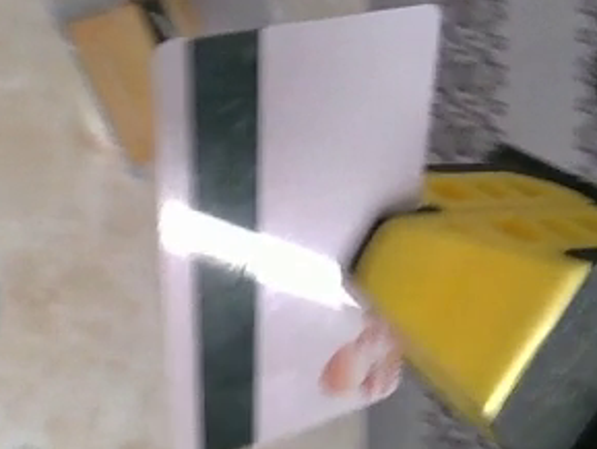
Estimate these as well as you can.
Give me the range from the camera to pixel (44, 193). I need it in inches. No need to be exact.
14 in
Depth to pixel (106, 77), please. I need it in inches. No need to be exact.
15 in
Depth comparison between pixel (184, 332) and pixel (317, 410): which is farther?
pixel (317, 410)
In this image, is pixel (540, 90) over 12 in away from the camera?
yes
